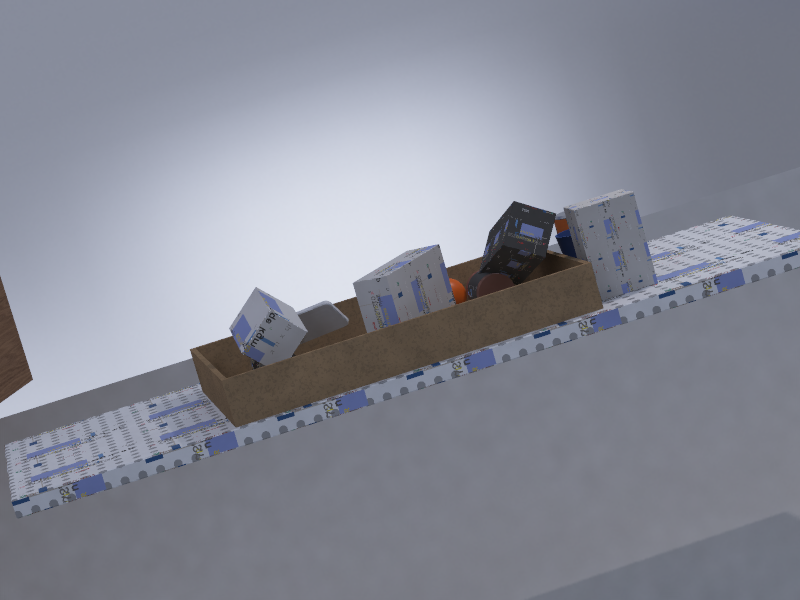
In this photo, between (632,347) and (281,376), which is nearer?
(281,376)

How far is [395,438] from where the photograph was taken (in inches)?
237.58

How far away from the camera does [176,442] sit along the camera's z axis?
11.678 ft

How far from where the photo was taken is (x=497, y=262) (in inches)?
149.16

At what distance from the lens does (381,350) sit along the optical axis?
3576mm

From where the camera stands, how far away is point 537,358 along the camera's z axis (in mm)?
6524

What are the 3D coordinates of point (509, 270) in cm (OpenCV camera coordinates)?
(17.8, -4.8, 381.5)

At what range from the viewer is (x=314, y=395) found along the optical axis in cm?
356.1

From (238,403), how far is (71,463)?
298 mm

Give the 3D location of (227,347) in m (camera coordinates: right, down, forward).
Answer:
(-0.288, 0.079, 3.923)

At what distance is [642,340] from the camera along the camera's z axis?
6.360 metres

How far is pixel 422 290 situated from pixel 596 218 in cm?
29.6

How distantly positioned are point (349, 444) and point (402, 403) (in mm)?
364

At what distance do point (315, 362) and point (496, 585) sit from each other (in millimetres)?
1095

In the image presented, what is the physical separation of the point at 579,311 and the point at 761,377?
2.010m

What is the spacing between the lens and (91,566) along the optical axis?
5.602m

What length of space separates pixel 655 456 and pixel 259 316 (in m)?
1.716

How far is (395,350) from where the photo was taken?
11.747ft

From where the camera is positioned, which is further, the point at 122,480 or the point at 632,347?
the point at 632,347

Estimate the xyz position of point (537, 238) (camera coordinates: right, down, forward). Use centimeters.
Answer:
(21.7, -9.7, 370.2)
